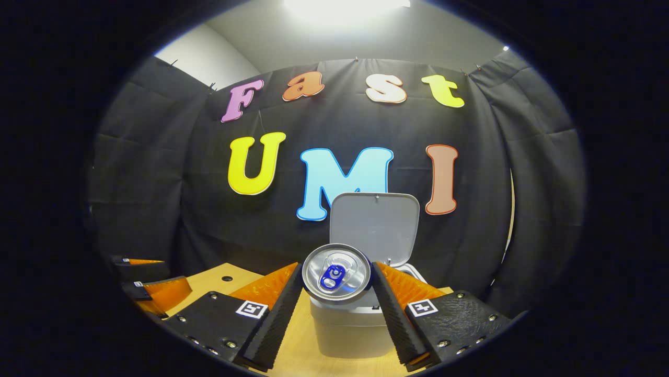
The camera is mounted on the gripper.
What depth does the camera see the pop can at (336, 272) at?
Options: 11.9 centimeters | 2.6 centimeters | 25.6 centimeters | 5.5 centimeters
11.9 centimeters
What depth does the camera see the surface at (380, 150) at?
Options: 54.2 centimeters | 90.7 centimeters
54.2 centimeters
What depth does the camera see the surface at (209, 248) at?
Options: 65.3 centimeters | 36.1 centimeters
65.3 centimeters
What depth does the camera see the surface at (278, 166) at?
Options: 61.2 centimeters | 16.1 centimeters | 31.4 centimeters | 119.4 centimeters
61.2 centimeters
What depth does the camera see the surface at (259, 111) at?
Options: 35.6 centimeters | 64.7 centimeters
64.7 centimeters
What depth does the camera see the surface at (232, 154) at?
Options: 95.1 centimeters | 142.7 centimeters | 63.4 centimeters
63.4 centimeters
